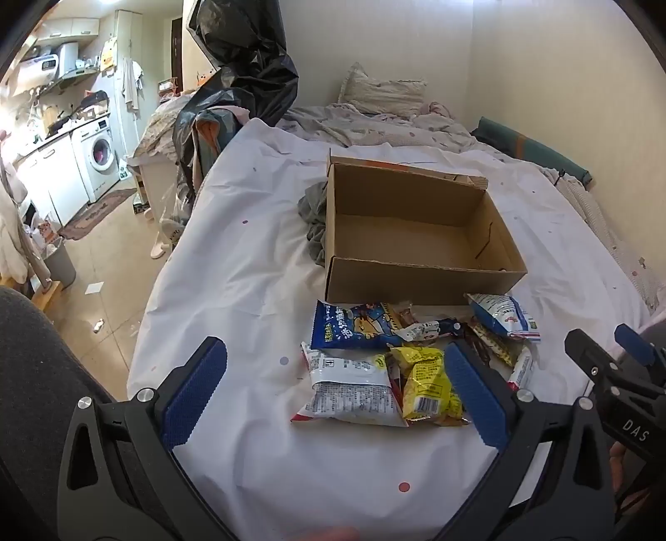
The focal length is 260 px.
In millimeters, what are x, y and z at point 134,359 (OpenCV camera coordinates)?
(-256, 118, 238)

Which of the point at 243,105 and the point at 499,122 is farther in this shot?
the point at 499,122

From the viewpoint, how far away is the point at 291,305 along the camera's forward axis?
0.323m

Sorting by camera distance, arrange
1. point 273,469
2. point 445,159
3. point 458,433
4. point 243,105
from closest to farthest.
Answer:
1. point 273,469
2. point 458,433
3. point 243,105
4. point 445,159

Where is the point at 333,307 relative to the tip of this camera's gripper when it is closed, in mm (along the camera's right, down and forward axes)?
(-1, 13, 170)

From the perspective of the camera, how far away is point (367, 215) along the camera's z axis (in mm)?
447

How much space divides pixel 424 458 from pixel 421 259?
30.0cm

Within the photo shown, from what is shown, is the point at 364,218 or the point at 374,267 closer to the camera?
the point at 374,267

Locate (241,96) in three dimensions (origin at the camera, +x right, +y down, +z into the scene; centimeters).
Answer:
(-28.5, -52.1, 61.9)

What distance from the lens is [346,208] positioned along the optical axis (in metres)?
0.434

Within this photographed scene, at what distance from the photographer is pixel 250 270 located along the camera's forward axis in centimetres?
37.2

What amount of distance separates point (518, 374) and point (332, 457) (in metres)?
0.226

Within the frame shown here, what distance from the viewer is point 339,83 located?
136.8 centimetres

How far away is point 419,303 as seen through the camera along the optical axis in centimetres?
33.7

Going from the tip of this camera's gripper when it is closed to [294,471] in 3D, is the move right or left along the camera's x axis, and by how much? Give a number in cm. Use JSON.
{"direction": "left", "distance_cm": 3.6}

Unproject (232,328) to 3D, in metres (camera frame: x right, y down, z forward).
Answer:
(-0.123, 0.074, 0.287)

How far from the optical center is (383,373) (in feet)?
0.740

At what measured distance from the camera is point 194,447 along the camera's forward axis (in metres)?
0.172

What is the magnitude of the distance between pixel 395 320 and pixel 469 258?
0.222 meters

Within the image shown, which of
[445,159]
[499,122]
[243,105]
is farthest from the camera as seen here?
[499,122]

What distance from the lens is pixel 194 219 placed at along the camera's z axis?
0.403 metres

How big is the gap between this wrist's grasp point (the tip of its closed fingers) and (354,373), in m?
0.110

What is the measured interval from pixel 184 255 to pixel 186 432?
0.359 meters

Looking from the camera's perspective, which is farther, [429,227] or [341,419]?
[429,227]

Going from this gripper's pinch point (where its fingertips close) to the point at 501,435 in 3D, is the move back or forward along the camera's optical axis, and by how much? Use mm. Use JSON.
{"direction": "back", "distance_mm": 78}

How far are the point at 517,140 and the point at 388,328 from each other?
1485 mm

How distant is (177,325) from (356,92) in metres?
1.623
